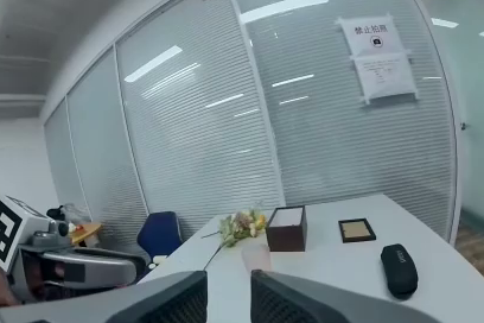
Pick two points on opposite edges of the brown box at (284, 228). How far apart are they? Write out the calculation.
Real span ≈ 13.1 cm
Edge pixels: (266, 228), (306, 228)
Apparent span = 306 - 266 = 40 px
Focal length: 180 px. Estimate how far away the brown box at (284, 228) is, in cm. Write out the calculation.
Distance = focal length * real span / apparent span = 180 * 13.1 / 40 = 59.0 cm
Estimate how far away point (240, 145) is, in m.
1.059
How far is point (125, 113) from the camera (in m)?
1.371
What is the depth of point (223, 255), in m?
0.662
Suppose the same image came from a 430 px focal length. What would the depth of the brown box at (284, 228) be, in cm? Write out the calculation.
Distance = focal length * real span / apparent span = 430 * 13.1 / 40 = 140.8 cm
